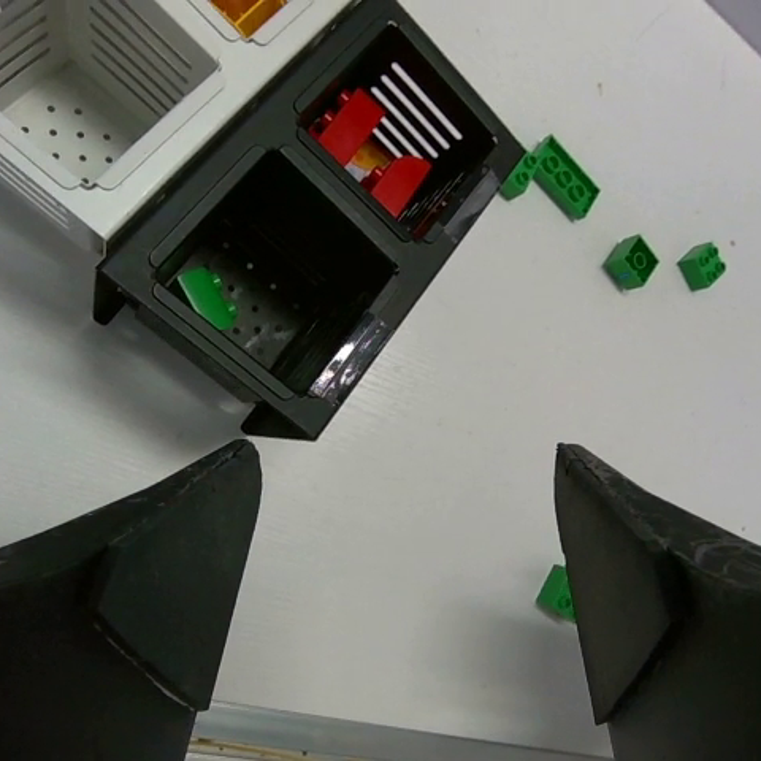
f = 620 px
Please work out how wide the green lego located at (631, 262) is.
Measured across, the green lego located at (631, 262) comes to 0.042 m.
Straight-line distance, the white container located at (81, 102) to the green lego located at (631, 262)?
Between the white container located at (81, 102) and the green lego located at (631, 262), the distance is 0.401 m.
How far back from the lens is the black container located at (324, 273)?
Relative to the camera, the black container located at (324, 273) sits at a depth of 0.334 m.
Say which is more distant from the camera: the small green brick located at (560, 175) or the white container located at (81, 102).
Between the white container located at (81, 102) and the small green brick located at (560, 175), the one that lies farther from the camera is the small green brick.
